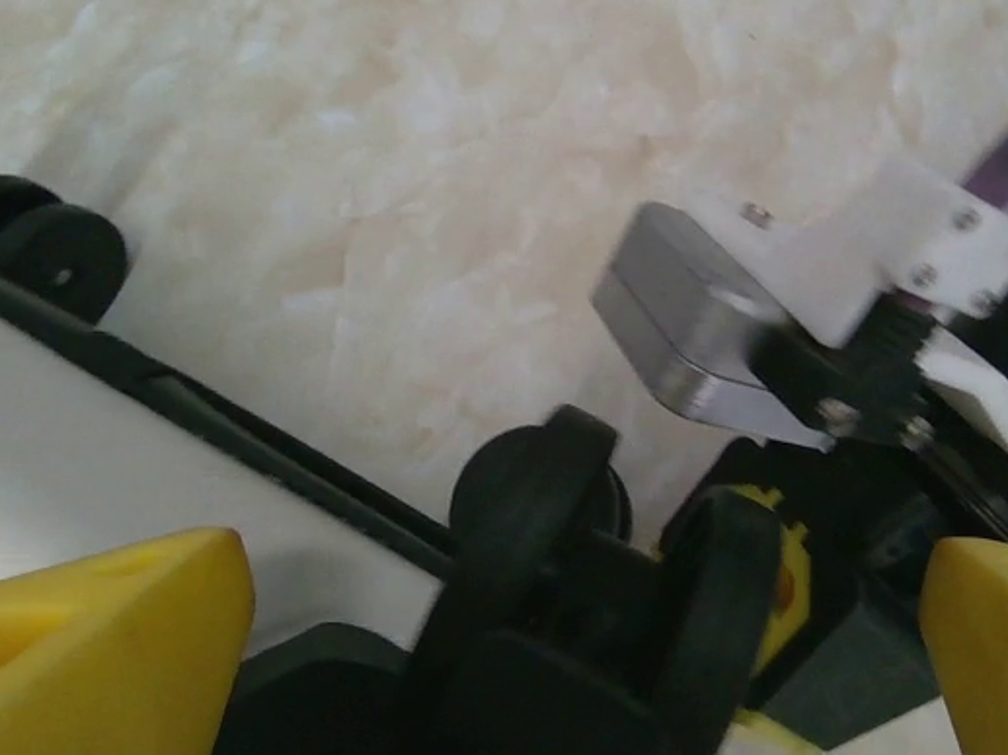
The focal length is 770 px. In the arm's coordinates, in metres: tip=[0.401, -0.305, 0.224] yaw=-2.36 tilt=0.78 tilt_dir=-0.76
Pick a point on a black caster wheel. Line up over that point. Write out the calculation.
Black caster wheel: at (61, 252)
Spot straight below the gripper: (604, 561)
Gap right in the image ≈ -0.193 m
Gap up in the image ≈ 0.103 m
Image right, in the arm's axes = (cos(yaw), sin(yaw)) = (cos(-2.36), sin(-2.36)) = (-0.710, -0.704)
Image up, in the arm's axes = (-sin(yaw), cos(yaw)) = (0.704, -0.710)
Move = gap right × image right + gap up × image up = -0.193 × (-0.710, -0.704) + 0.103 × (0.704, -0.710) = (0.210, 0.063) m
Goal = tip + move = (0.401, -0.305) + (0.210, 0.063) = (0.611, -0.242) m
Distance to move = √(0.210² + 0.063²) = 0.219 m
Lined up before moving (within 0.02 m)? 0.219 ≥ 0.02, so no
